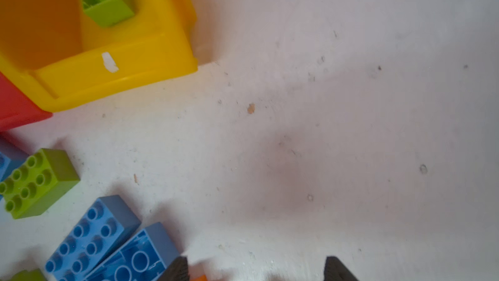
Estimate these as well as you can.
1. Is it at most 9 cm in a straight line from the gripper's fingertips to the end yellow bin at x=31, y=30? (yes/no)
no
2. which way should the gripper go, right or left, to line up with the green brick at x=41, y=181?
left
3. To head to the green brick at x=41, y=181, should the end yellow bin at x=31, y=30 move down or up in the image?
down
